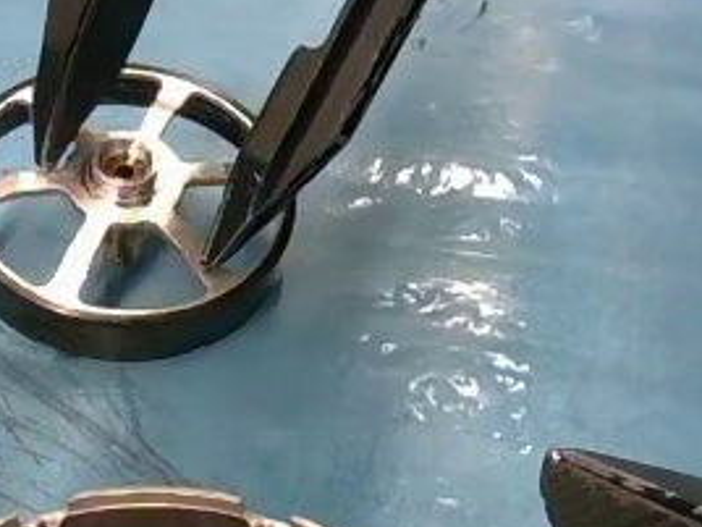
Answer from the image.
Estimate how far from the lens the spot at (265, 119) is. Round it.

about 23 centimetres

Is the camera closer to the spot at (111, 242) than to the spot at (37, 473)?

no

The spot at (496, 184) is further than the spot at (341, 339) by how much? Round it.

about 5 centimetres

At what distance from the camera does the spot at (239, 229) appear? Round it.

about 23 centimetres

